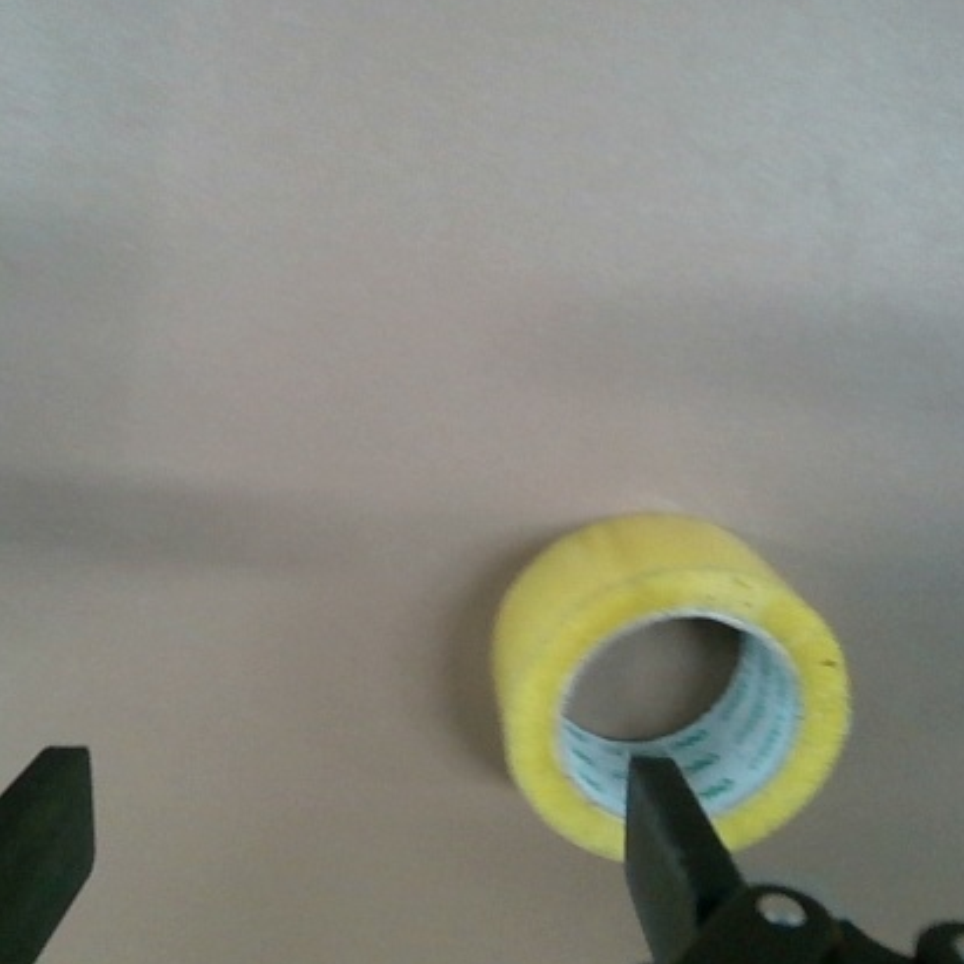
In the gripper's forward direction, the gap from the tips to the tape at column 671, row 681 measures 0.168 m.
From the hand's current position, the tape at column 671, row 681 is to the right.
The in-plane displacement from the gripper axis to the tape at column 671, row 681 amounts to 0.104 m right and 0.034 m down.
